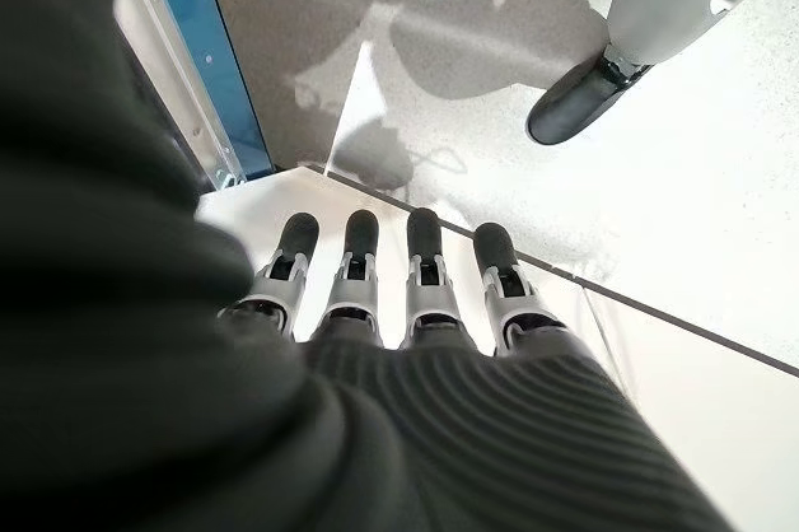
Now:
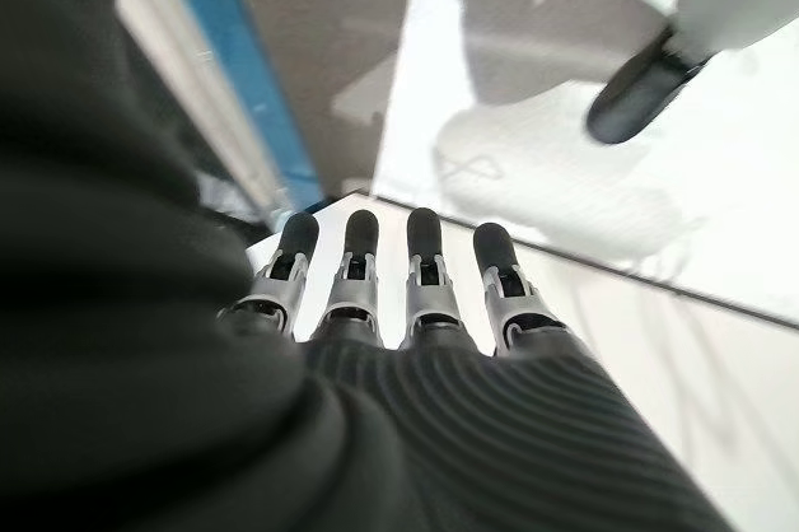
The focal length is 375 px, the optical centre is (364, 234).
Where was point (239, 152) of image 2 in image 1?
[185, 104]
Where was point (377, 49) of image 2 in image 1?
[344, 25]
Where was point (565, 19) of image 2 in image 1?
[521, 21]
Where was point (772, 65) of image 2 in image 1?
[700, 87]
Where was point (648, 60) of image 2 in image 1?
[590, 67]
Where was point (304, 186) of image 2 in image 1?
[250, 151]
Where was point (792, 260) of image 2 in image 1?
[697, 268]
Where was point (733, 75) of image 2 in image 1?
[663, 93]
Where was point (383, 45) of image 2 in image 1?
[350, 22]
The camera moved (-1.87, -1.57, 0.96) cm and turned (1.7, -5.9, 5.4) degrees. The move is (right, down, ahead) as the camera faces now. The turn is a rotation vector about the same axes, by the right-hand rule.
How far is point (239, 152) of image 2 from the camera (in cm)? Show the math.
In image 1: (185, 104)
Lens distortion: small
Without the rotation = (185, 104) rotated by (-1.7, 5.9, -5.4) degrees = (222, 136)
Disparity in x = 222 - 239 = -17 px
Pixels from centre = 222 - 364 = -142 px
Depth = (focal length * move right - pixels from centre * move ahead) / disparity = (375 * (-1.87) - (-142) * 0.96) / (-17) = (-701.25 - (-136.32)) / (-17) = -564.93 / (-17) = 33.2 cm
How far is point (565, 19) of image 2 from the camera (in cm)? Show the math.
In image 1: (521, 21)
Lens distortion: small
Without the rotation = (521, 21) rotated by (-1.7, 5.9, -5.4) degrees = (544, 10)
Disparity in x = 544 - 565 = -21 px
Pixels from centre = 544 - 364 = 180 px
Depth = (focal length * move right - pixels from centre * move ahead) / disparity = (375 * (-1.87) - 180 * 0.96) / (-21) = (-701.25 - 172.8) / (-21) = -874.05 / (-21) = 41.6 cm
